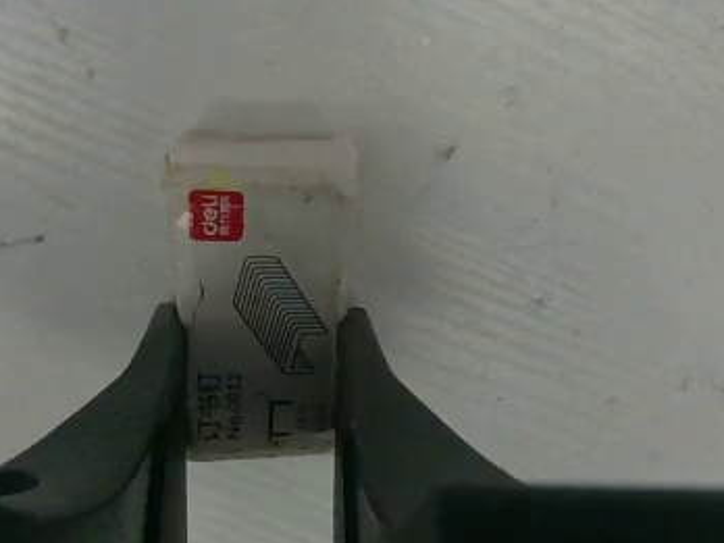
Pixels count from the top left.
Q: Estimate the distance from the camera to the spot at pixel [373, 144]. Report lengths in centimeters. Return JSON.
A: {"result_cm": 14}
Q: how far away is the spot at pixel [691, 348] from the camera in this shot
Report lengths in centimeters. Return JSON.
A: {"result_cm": 16}
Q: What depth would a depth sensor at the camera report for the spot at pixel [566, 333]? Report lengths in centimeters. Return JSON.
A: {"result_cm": 15}
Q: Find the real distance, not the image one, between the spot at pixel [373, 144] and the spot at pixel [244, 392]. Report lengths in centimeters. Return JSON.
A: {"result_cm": 5}
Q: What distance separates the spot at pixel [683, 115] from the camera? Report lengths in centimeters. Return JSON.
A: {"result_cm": 14}
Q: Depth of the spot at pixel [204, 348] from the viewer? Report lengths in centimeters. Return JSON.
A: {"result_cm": 13}
